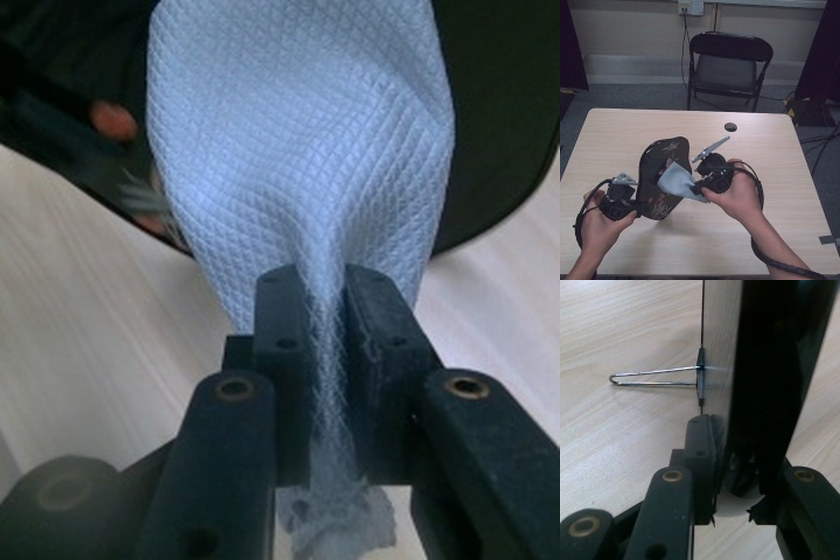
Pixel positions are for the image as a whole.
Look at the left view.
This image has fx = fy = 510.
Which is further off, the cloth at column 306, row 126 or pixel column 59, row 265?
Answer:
Pixel column 59, row 265.
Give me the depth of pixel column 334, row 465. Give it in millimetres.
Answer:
90mm.
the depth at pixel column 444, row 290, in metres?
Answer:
0.263m.
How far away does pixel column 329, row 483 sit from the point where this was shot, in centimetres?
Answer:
9.0cm.
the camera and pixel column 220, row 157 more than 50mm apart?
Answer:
Yes.
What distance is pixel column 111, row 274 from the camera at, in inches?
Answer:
11.2in.
